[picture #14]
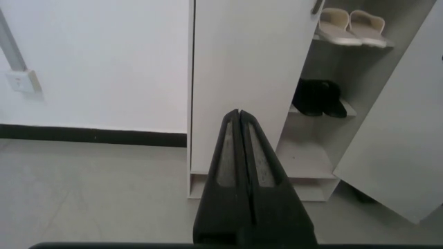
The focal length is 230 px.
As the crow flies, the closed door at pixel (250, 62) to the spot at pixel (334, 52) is 0.438 meters.
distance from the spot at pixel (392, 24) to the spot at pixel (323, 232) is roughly 0.623 meters
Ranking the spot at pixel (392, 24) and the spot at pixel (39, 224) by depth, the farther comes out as the spot at pixel (39, 224).
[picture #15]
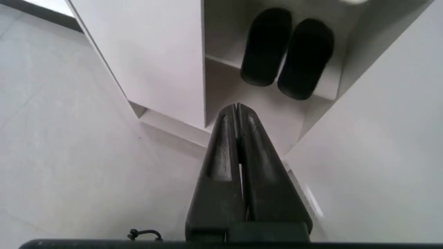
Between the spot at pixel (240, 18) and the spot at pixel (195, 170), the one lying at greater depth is the spot at pixel (195, 170).
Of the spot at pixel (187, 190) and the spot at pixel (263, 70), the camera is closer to the spot at pixel (263, 70).
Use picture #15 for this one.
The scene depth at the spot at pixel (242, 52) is 0.481 meters.
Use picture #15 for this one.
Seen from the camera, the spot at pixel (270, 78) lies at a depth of 0.462 meters.
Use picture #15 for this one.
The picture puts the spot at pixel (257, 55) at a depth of 0.458 meters.
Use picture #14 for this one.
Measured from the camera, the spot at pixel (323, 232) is 0.732 meters away.
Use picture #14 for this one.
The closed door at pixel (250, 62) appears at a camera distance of 0.462 meters.
